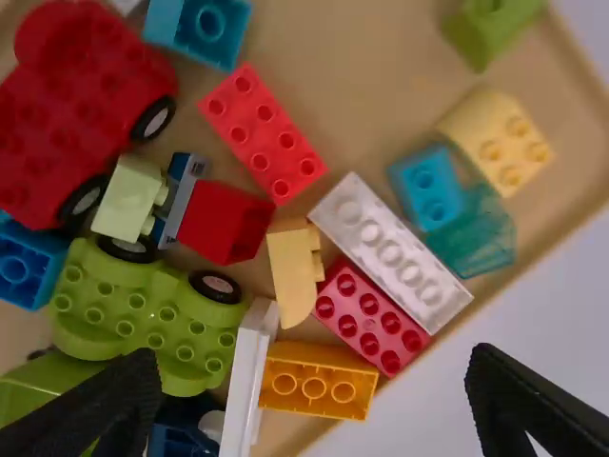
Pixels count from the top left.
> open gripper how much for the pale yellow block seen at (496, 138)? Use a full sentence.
Width-wise, the pale yellow block seen at (496, 138) comes in at 36 mm.
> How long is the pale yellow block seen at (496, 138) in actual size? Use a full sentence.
End to end, the pale yellow block seen at (496, 138) spans about 52 mm.
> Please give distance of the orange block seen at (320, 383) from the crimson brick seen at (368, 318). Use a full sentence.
The segment joining the orange block seen at (320, 383) and the crimson brick seen at (368, 318) has a length of 46 mm.
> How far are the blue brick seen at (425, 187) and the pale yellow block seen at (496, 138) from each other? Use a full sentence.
The vector from the blue brick seen at (425, 187) to the pale yellow block seen at (496, 138) has a length of 46 mm.
